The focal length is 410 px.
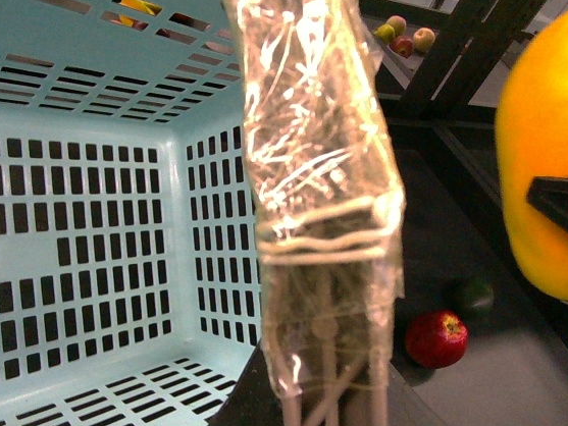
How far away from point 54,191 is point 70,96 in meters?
0.075

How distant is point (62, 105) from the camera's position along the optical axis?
27.0 centimetres

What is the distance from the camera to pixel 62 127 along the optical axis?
0.951ft

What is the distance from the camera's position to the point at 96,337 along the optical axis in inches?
12.07

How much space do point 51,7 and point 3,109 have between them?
0.132 meters

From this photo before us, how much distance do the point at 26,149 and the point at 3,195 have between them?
0.036 meters

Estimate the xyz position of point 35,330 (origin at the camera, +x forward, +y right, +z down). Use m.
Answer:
(0.283, -0.181, 0.085)

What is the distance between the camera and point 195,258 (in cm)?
35.1

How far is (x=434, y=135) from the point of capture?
3.143 ft

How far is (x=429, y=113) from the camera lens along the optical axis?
0.979 m

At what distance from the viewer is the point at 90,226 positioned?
31.6 centimetres

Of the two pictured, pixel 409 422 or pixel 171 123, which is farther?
pixel 171 123

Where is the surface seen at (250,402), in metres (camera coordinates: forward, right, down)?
(0.068, -0.006, 0.032)

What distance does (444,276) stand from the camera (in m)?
0.746

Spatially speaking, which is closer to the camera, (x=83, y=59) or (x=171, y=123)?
(x=83, y=59)

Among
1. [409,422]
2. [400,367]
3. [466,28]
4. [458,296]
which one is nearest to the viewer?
[409,422]

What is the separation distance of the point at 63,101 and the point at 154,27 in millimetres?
108

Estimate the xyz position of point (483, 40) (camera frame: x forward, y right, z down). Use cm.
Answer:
(88.3, 42.0, -36.3)

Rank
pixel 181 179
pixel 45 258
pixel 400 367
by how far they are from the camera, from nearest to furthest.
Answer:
1. pixel 45 258
2. pixel 181 179
3. pixel 400 367

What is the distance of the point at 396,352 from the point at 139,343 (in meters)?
0.401

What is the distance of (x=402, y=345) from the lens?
1.982 ft

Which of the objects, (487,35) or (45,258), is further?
(487,35)

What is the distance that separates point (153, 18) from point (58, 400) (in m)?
0.261
